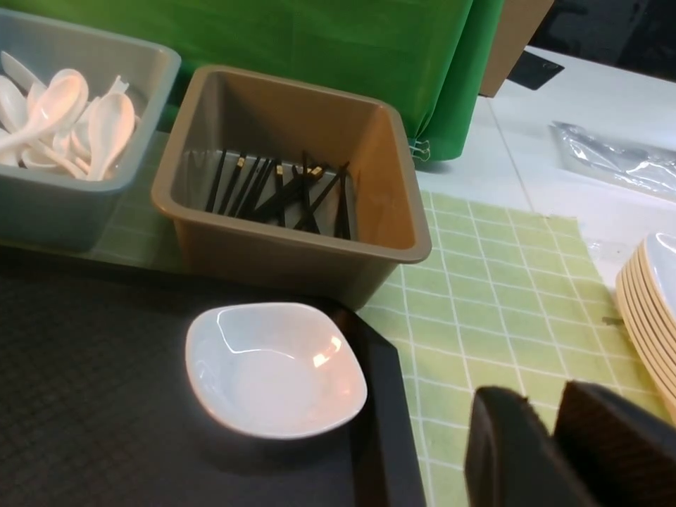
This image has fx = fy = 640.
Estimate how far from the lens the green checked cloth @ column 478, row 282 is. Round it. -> Estimated at 0.66 m.
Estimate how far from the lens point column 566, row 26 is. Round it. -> Estimated at 2.47 m.
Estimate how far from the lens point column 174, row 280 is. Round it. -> Estimated at 0.53 m.
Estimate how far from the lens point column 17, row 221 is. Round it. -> Estimated at 0.51 m.
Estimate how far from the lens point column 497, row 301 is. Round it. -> Estimated at 0.64 m.
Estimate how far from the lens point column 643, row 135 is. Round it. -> Estimated at 1.12 m.
